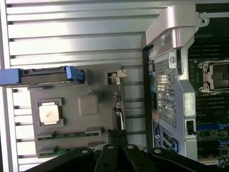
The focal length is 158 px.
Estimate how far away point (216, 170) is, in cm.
7.8
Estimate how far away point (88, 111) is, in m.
0.23
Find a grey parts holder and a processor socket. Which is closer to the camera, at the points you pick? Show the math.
Grey parts holder: at (89, 104), depth ~ 23.2 cm
Processor socket: at (219, 74), depth ~ 36.5 cm
Compare the depths: 23.2 < 36.5
Closer: grey parts holder
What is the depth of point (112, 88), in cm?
37.0
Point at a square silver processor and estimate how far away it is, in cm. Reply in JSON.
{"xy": [48, 113], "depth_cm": 35.3}
